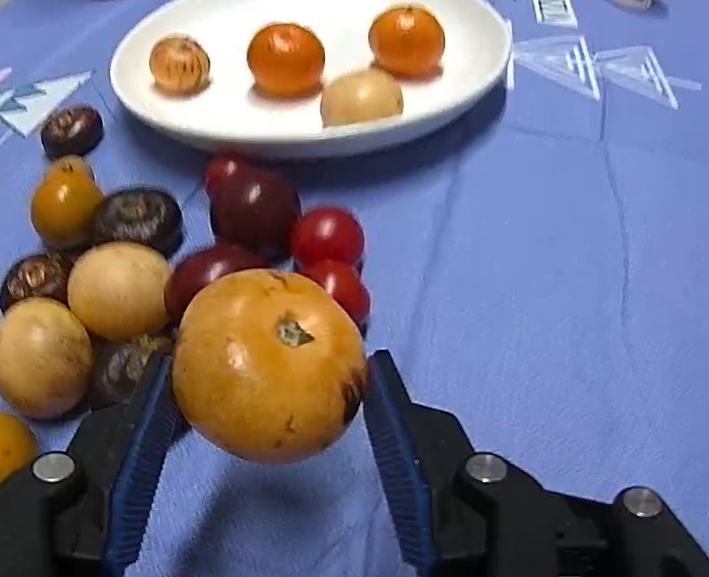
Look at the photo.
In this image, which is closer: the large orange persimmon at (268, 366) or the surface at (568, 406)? The large orange persimmon at (268, 366) is closest.
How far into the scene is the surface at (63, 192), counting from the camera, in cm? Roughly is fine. About 23 centimeters.
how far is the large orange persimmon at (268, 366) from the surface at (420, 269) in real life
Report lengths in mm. Roughly 133 millimeters in a straight line.
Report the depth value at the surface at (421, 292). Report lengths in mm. 224 millimeters, roughly.
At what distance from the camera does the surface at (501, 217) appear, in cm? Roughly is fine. Somewhere near 25 centimeters.
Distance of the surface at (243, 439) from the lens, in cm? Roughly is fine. Close to 11 centimeters.
